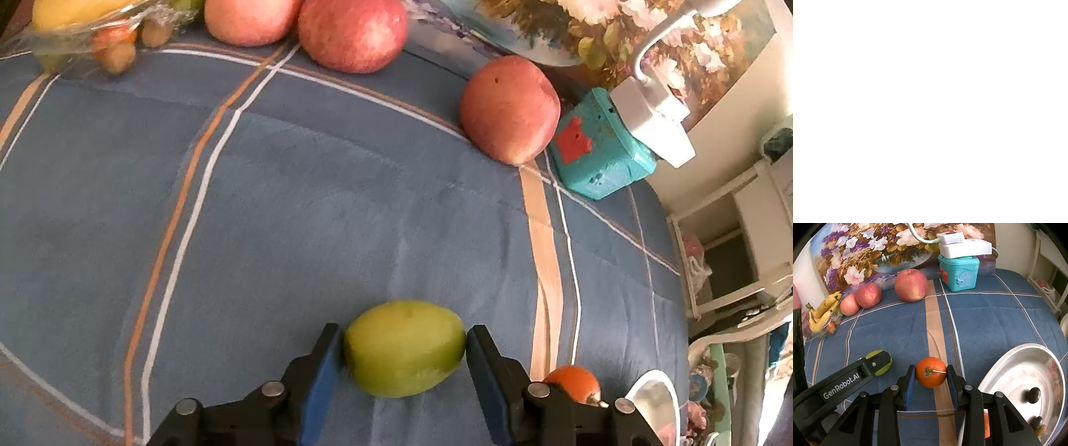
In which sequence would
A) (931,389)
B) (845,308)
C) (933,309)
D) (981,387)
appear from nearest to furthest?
(981,387)
(931,389)
(933,309)
(845,308)

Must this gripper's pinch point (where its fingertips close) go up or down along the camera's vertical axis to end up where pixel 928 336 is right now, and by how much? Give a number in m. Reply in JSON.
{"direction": "up", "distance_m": 0.043}

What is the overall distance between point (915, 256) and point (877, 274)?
0.387 feet

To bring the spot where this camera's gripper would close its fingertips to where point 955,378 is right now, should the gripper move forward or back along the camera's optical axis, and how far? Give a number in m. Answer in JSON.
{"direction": "back", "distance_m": 0.040}

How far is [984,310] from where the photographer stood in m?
0.184

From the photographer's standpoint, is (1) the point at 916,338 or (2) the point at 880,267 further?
(2) the point at 880,267

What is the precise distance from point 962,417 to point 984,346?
0.112 m

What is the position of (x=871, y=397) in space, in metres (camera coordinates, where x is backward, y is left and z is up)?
(-0.066, 0.047, -0.045)

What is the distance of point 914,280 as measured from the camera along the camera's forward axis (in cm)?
18.3

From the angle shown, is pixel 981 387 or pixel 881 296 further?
pixel 881 296

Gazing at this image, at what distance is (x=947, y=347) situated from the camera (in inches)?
6.24

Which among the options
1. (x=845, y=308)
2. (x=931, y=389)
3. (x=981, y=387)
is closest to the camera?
(x=981, y=387)

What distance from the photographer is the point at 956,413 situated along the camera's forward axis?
0.379ft

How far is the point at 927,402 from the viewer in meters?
0.129

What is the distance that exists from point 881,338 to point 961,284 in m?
0.209

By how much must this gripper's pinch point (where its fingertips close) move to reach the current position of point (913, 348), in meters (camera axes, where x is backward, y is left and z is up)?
(-0.039, 0.027, 0.024)

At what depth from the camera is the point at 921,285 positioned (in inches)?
7.68

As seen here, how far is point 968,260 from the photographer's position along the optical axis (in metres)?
0.157

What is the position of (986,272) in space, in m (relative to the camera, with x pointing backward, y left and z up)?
(-0.240, -0.174, 0.212)

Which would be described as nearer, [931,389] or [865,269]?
[931,389]

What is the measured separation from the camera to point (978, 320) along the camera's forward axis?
6.85 inches

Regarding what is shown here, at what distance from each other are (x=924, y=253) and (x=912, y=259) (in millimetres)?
35

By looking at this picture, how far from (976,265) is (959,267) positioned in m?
0.040

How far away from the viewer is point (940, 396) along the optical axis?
0.427ft

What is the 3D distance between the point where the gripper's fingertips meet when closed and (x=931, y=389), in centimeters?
3.2

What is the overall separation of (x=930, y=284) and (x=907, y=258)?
0.331ft

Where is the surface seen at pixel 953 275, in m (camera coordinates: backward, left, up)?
(-0.186, -0.049, 0.137)
